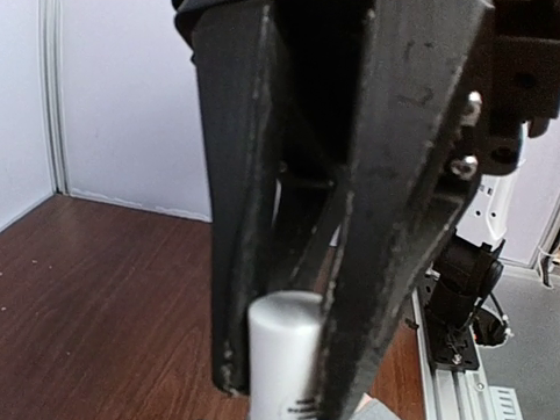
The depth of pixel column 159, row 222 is 26.5 inches.
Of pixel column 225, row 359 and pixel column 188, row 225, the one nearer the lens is pixel column 225, row 359.
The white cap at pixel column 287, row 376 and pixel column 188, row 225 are 24.9 inches apart.
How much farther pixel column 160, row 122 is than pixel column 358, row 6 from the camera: 24.2 inches.
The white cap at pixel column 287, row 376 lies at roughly 2.4 inches from the camera.
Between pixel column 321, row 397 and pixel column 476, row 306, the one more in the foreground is pixel column 321, row 397.
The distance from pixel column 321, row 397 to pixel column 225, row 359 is 0.7 inches.
